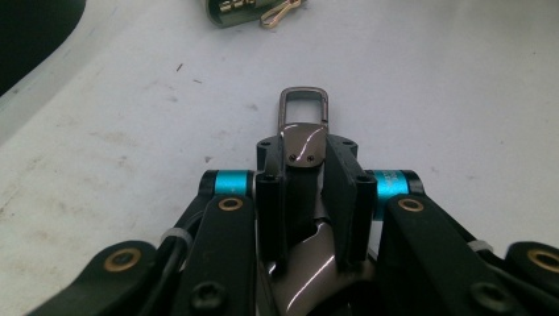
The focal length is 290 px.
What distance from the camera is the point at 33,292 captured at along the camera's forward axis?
0.095m

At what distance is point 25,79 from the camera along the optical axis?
0.465 ft

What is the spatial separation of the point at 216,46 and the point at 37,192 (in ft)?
0.342

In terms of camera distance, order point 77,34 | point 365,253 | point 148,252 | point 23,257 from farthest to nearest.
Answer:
point 77,34 > point 23,257 > point 365,253 > point 148,252

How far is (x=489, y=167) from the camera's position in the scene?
0.115 meters

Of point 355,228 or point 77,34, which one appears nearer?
point 355,228

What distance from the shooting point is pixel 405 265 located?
0.061 m

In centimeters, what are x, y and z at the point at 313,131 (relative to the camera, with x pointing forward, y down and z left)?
(10.5, -1.0, -1.2)

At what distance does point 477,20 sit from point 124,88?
19.4cm

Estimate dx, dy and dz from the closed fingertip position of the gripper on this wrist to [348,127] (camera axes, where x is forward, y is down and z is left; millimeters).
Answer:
(12, -21, -21)

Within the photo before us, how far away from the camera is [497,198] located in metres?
0.109

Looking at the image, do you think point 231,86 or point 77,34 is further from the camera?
point 77,34

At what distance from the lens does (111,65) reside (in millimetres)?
147

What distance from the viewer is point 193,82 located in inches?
5.51

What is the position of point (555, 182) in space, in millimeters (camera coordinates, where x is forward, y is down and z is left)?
(112, 10, -108)

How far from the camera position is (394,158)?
118mm

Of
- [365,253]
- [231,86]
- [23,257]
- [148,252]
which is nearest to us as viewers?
[148,252]

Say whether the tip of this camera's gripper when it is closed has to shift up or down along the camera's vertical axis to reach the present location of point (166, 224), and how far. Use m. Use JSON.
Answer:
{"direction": "down", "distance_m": 0.017}

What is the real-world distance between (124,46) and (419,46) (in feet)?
0.519

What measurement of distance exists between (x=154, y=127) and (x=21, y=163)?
0.181ft

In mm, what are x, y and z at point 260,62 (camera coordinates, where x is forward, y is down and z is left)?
(146, -49, 10)

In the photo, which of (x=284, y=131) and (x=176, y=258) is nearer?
(x=176, y=258)

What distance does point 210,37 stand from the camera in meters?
0.156

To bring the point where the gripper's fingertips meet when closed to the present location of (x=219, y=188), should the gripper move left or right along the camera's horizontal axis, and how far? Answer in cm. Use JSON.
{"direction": "left", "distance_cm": 2.7}

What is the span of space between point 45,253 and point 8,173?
0.139 feet

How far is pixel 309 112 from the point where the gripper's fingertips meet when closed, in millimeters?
30

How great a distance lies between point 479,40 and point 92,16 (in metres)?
0.218
